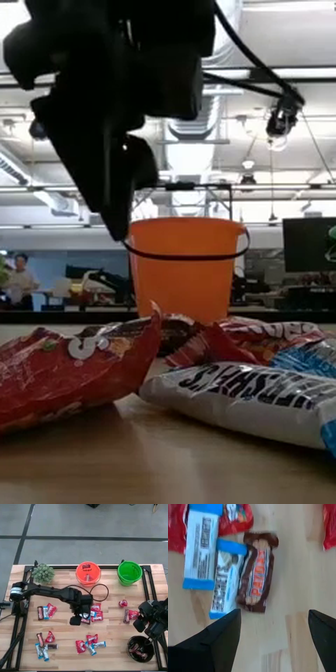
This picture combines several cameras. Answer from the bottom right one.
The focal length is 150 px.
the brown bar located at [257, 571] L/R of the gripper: Left
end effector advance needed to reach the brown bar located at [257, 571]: 2.6 inches
